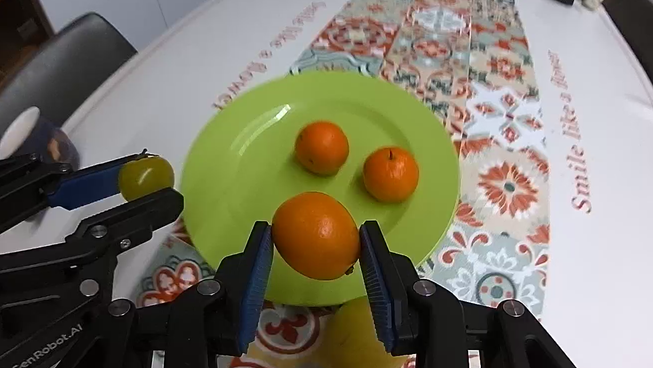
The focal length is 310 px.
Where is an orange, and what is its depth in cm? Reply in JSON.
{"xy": [315, 234], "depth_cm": 10.5}
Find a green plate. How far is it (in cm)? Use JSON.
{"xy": [240, 169], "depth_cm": 25.5}
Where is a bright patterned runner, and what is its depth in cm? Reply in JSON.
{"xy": [442, 33], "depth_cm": 38.0}
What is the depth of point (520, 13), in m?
0.42
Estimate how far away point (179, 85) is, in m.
0.36
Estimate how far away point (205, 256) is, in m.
0.19
